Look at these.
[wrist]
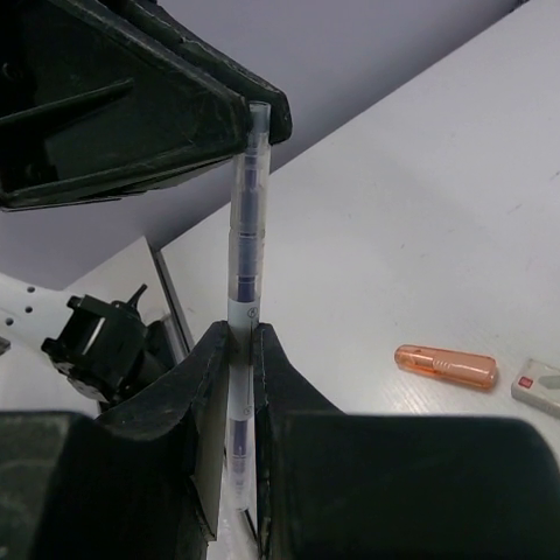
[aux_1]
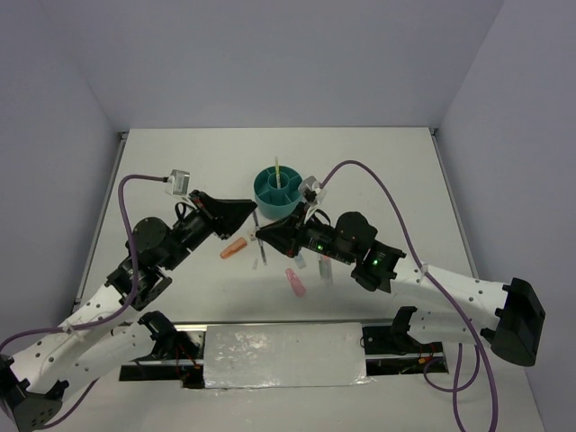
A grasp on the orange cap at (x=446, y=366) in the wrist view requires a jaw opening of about 1.0 inches.
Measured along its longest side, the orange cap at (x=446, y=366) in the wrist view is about 3.3 inches.
